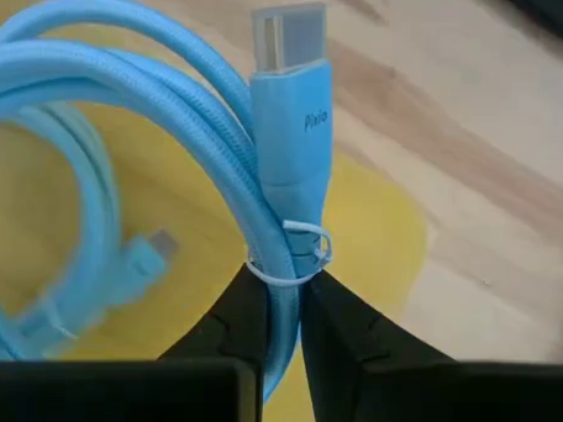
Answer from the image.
**Point (36, 223) and the plug at (289, 73): which one is nearer to the camera?**
plug at (289, 73)

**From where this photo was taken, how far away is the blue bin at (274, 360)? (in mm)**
Not visible

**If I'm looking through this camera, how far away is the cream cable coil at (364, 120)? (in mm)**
Not in view

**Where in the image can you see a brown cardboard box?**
Can't see any brown cardboard box

**If I'm looking through this camera, how far away is point (308, 161)? (in mm)**
82

